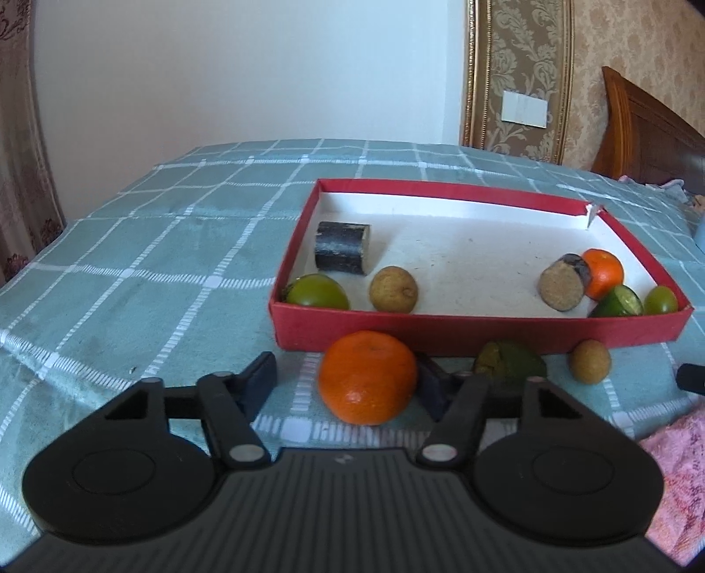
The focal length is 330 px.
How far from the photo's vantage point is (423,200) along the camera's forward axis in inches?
11.78

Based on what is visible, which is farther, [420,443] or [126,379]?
[126,379]

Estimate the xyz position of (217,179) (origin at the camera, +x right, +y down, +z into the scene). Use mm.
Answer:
(-175, -139, 418)

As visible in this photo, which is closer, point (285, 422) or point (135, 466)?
point (135, 466)

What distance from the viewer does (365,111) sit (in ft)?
2.52

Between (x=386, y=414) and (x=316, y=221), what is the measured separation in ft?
0.63

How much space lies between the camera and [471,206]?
0.976ft

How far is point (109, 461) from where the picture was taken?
0.154 feet

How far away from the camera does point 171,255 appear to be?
0.833 ft

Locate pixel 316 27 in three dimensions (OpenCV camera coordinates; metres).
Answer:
(-0.066, -0.613, 0.623)

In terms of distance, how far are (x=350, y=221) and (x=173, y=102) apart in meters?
0.69

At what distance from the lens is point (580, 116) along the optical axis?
79.8 cm

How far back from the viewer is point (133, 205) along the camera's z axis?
1.165 ft

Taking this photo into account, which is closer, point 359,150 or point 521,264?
point 521,264

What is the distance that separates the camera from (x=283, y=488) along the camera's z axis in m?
0.05

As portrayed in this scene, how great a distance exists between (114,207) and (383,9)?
755mm

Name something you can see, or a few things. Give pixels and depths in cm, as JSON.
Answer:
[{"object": "large orange", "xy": [368, 377], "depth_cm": 12.1}, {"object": "brown longan", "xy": [589, 361], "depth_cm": 13.6}, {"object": "dark green fruit", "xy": [510, 364], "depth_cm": 13.0}, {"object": "red box", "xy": [480, 334], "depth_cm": 15.0}]

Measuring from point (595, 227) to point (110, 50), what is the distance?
106.2cm
